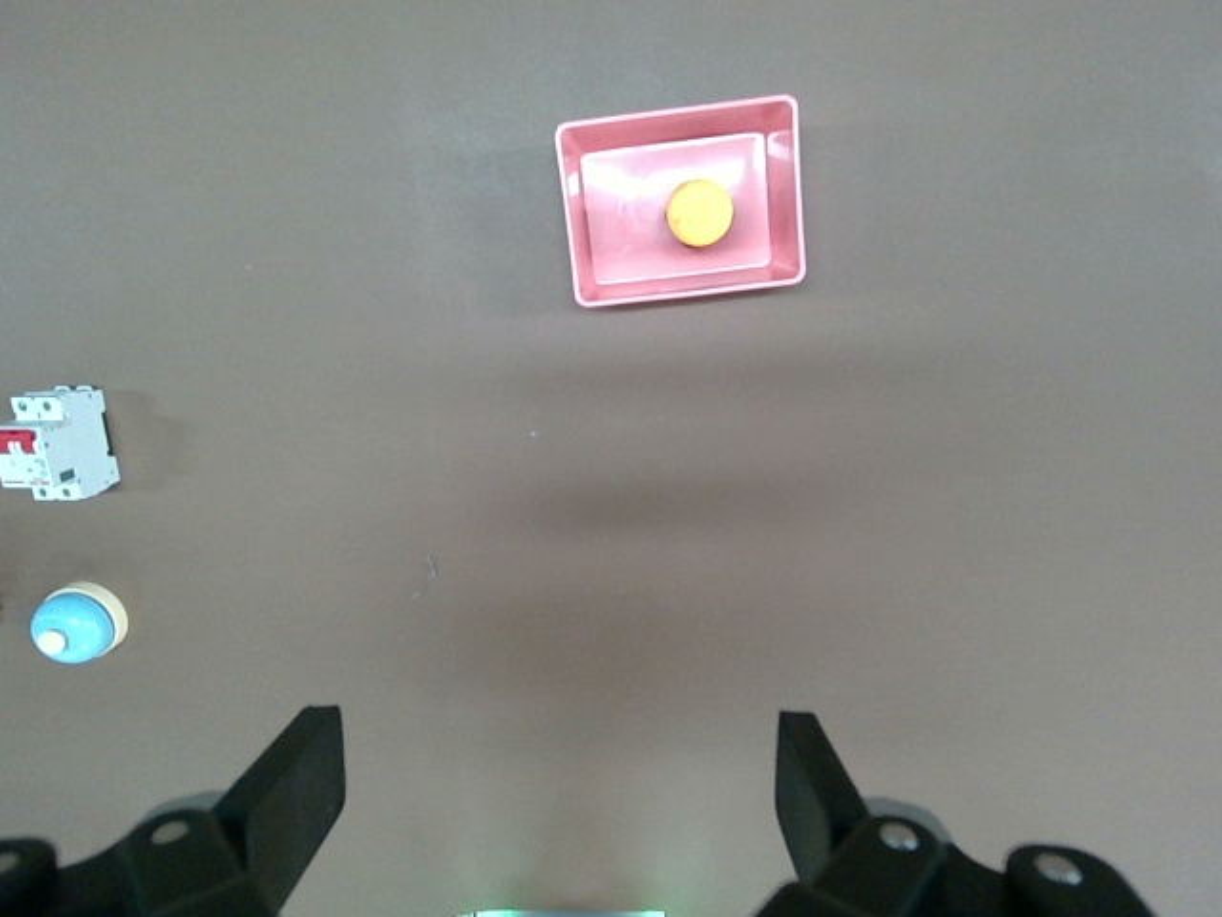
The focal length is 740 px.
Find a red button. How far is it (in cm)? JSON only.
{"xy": [23, 438], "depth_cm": 50.0}
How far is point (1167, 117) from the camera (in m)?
0.492
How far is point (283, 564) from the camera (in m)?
0.595
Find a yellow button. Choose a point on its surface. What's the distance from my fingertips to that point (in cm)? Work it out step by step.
Where the fingertips would meet: at (567, 730), depth ≈ 16.4 cm
Yellow button: at (701, 209), depth ≈ 45.2 cm
Forward = object depth - fingertip depth = 45.2 - 16.4 = 28.8 cm
Right of the fingertips ≈ 6.3 cm
Down from the fingertips ≈ -21.4 cm
Distance = sqrt(forward^2 + right^2 + down^2) = sqrt(28.8^2 + 6.3^2 + (-21.4)^2) = 36.4 cm
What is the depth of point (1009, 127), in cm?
49.6
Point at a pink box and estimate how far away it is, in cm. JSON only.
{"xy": [625, 163], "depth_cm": 50.6}
